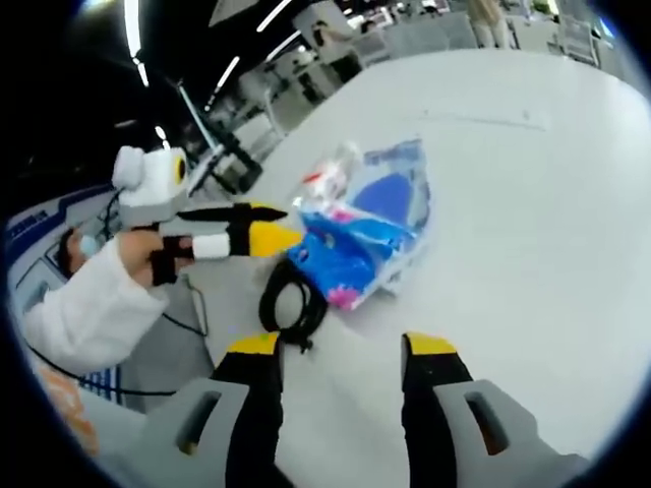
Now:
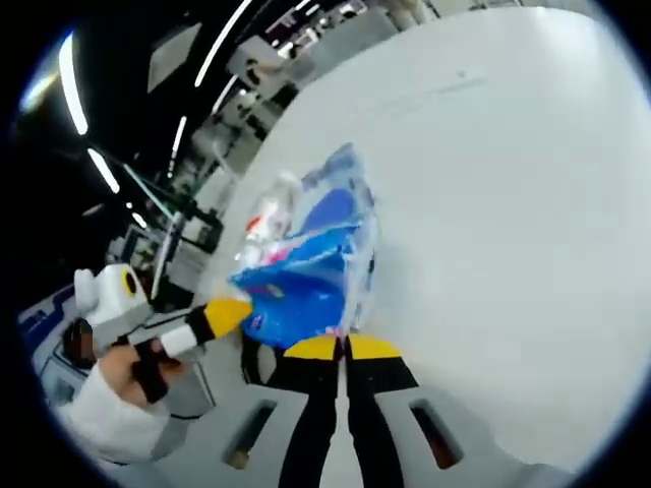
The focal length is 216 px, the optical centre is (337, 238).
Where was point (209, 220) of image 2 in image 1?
[246, 161]
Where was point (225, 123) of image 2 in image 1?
[276, 73]
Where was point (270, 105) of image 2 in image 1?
[327, 69]
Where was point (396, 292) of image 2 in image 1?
[430, 273]
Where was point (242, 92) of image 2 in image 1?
[301, 48]
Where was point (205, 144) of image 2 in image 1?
[252, 88]
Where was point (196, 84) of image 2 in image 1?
[258, 30]
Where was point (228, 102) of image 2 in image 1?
[284, 54]
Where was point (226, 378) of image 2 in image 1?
[232, 314]
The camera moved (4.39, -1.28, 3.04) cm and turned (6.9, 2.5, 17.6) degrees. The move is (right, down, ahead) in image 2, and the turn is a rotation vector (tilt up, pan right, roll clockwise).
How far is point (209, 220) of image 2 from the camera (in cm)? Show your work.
Match in image 1: (246, 161)
Lens distortion: too large to triangulate
Depth by eye ≈ 70.5 cm
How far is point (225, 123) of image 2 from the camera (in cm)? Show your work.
Match in image 1: (276, 73)
Lens distortion: too large to triangulate
Depth by eye ≈ 367.6 cm
